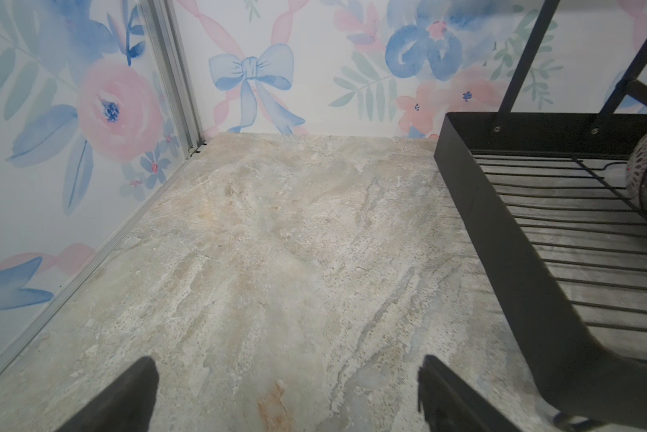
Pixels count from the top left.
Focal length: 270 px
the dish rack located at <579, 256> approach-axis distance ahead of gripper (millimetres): 128
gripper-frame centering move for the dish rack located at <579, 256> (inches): right 9.8, then down 1.8
